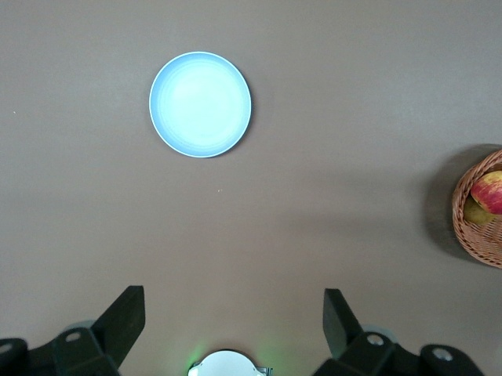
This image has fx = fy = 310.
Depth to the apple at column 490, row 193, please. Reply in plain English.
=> Looking through the camera, the apple at column 490, row 193 is about 51.4 centimeters away.
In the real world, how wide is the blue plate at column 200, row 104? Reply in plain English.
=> The real width of the blue plate at column 200, row 104 is roughly 19.6 centimeters.
